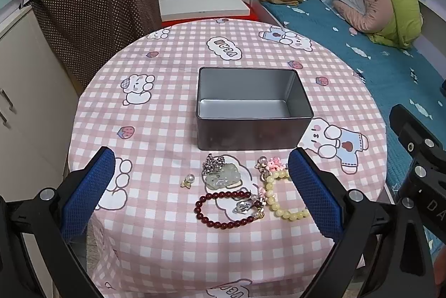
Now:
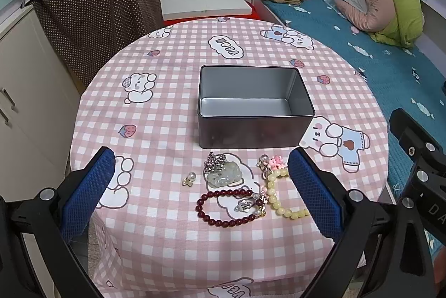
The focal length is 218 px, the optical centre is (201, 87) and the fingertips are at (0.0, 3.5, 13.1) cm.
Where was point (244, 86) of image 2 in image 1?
[242, 88]
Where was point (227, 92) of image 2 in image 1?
[225, 93]
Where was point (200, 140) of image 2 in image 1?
[199, 142]
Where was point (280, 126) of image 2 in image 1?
[279, 128]
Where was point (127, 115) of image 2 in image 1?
[126, 116]
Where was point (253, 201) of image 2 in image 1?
[251, 202]
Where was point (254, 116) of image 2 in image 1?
[252, 118]
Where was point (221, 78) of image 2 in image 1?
[219, 80]
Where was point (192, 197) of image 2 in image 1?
[190, 199]
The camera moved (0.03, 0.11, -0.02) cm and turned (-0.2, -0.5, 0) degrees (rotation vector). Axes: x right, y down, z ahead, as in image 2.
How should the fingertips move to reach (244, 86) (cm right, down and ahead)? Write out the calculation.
Match in image 1: (242, 88)
Lens distortion: small
Corrected for the turn = (242, 88) rotated by (0.2, 0.5, 0) degrees = (244, 87)
Disparity in y = 87 - 86 = 1 px, too small to triangulate
Depth ≈ 33.2 cm
Right of the camera = (x - centre x) * depth / focal length = (244 - 201) * 33.2 / 218 = 6.5 cm
Down from the camera = (y - centre y) * depth / focal length = (86 - 87) * 33.2 / 218 = -0.2 cm
From the fingertips = (right, down, depth) - fingertips = (6.5, -0.2, 33.2) - (0.0, 3.5, 13.1) = (6.5, -3.7, 20.1) cm
If I closed now, would that point be between the fingertips? no
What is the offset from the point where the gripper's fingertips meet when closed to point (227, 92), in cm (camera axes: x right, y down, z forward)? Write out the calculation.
Match in image 1: (225, 93)
Lens distortion: small
Corrected for the turn = (225, 93) rotated by (0.2, 0.5, 0) degrees = (227, 92)
Disparity in x = 227 - 227 = 0 px, too small to triangulate
Depth ≈ 34.2 cm
Right of the camera = (x - centre x) * depth / focal length = (227 - 201) * 34.2 / 218 = 4.1 cm
Down from the camera = (y - centre y) * depth / focal length = (92 - 87) * 34.2 / 218 = 0.8 cm
From the fingertips = (right, down, depth) - fingertips = (4.1, 0.8, 34.2) - (0.0, 3.5, 13.1) = (4.1, -2.7, 21.1) cm
If I closed now, would that point be between the fingertips? no
